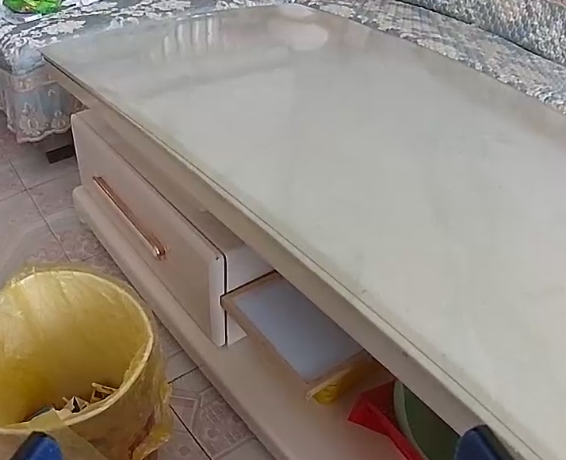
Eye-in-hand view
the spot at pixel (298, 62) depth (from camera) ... 800 millimetres
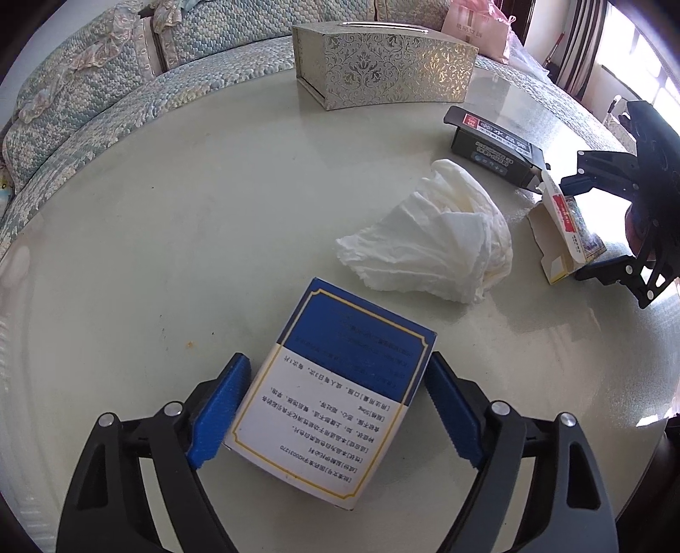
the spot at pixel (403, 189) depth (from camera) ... 169 millimetres
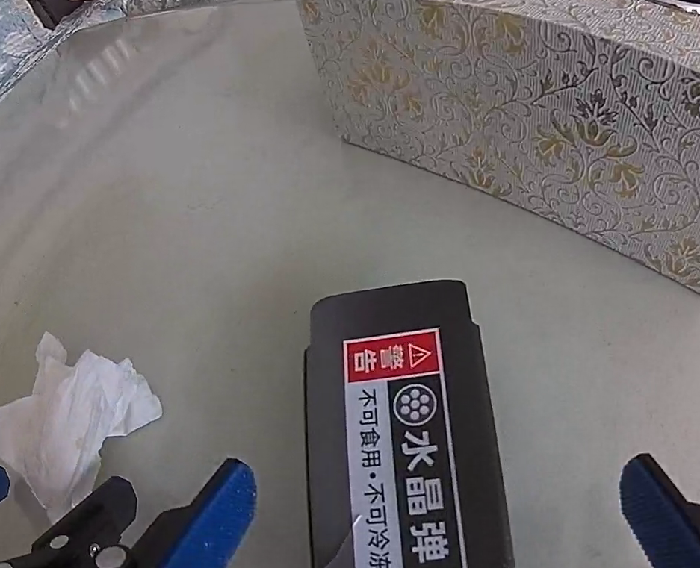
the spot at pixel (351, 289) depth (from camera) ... 176 millimetres
